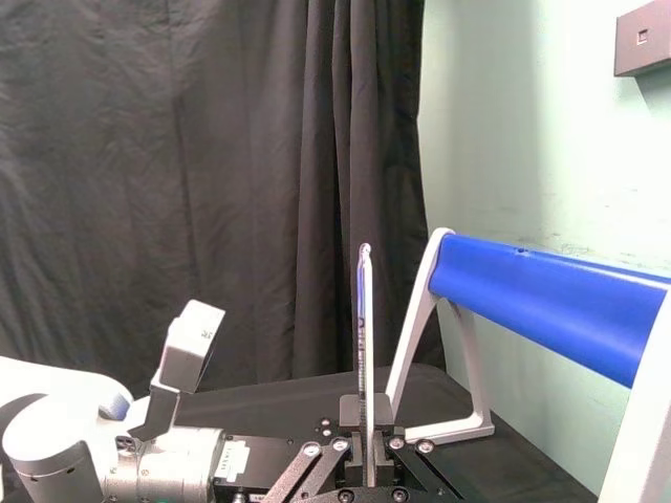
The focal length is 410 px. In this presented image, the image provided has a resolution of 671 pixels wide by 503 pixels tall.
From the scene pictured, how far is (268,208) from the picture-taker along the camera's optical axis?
1.113m

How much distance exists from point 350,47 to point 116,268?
2.903 feet

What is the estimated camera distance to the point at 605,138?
68.3 centimetres

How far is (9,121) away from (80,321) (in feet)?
1.980

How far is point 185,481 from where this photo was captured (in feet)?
0.962

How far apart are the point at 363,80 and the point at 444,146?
0.401 metres

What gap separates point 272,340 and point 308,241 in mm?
311

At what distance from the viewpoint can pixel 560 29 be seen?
2.469 feet

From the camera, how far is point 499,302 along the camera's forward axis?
36.5 centimetres

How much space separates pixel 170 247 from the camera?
3.871ft

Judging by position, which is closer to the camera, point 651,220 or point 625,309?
point 625,309

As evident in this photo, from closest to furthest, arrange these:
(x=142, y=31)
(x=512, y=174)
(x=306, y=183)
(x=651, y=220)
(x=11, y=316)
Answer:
(x=651, y=220)
(x=512, y=174)
(x=306, y=183)
(x=142, y=31)
(x=11, y=316)

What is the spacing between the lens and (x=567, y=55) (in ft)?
2.433

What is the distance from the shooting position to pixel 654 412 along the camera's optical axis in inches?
8.72

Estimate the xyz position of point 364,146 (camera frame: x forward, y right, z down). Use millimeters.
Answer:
(874, 52, -237)

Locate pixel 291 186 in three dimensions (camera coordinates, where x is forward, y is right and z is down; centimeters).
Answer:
(108.1, -12.5, -18.9)

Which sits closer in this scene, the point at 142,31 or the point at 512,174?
the point at 512,174

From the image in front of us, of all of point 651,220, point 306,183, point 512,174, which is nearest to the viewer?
point 651,220

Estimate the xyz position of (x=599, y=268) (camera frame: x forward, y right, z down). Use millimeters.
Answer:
(280, 177, 7)

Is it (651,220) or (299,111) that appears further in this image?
(299,111)

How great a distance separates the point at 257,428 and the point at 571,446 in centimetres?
64.6

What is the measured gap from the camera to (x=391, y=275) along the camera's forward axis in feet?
3.118

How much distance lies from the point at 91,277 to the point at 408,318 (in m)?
1.071
